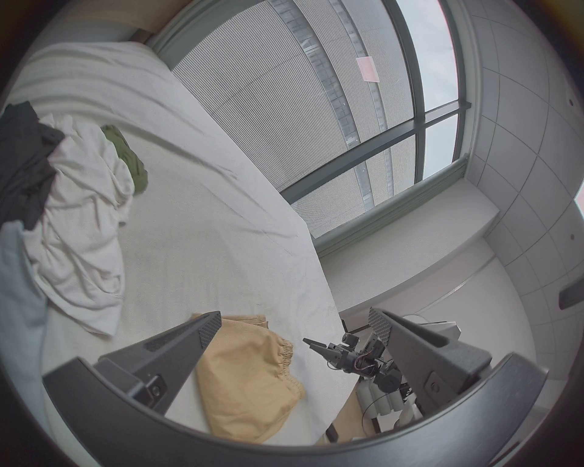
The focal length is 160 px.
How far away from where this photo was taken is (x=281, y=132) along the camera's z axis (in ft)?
3.452

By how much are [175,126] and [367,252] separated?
210.4 centimetres

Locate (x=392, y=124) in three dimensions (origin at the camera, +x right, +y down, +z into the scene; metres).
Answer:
(0.947, -1.019, 1.131)

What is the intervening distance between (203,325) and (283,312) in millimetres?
458

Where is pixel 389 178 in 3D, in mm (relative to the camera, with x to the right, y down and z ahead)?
(1069, -607, 1497)

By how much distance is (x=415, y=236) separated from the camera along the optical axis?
1658mm

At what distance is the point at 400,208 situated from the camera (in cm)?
170.8

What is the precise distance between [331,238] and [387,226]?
0.818 meters

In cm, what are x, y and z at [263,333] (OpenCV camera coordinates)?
(-6.0, 21.8, 30.7)

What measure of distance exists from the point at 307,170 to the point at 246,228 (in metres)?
1.037

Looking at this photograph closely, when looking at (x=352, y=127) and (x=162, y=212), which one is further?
(x=352, y=127)

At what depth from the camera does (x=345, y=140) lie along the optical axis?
1210 mm

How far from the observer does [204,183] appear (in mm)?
436

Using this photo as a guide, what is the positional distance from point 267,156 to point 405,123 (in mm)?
1383

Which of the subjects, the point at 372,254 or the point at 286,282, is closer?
the point at 286,282

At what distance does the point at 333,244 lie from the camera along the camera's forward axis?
6.195 feet

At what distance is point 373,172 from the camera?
1.407 meters

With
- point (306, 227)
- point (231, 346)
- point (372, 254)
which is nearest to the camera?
point (231, 346)

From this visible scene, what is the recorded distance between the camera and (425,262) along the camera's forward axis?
1510mm

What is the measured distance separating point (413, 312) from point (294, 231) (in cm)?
220.0

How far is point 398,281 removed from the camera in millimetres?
1590

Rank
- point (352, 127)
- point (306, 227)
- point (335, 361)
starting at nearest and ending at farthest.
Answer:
point (335, 361) < point (352, 127) < point (306, 227)

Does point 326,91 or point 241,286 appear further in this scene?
point 326,91
